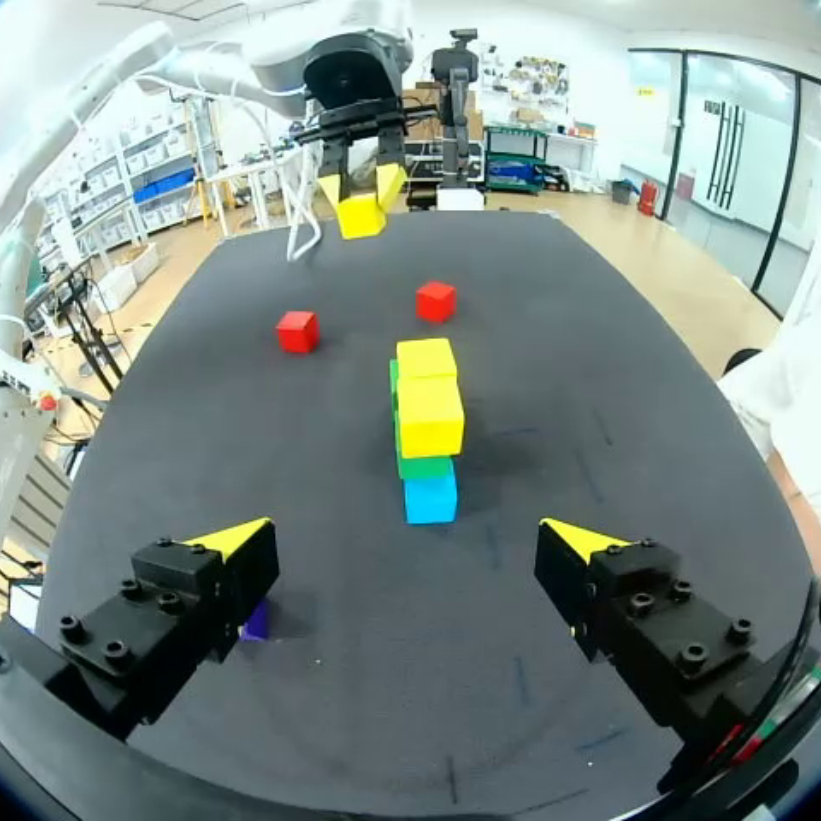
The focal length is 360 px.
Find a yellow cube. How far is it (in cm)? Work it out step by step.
Location: (430, 402)
Edges: (431, 378), (431, 455)
Size in pixels = 455 - 378 = 77 px
True size ≈ 3.8 cm
Distance from the camera = focal length * true size / size in pixels = 360 * 3.8 / 77 = 17.8 cm
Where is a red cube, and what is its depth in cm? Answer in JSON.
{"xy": [437, 300], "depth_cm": 35.3}
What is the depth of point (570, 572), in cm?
7.7
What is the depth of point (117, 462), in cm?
24.7
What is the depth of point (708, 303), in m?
1.909
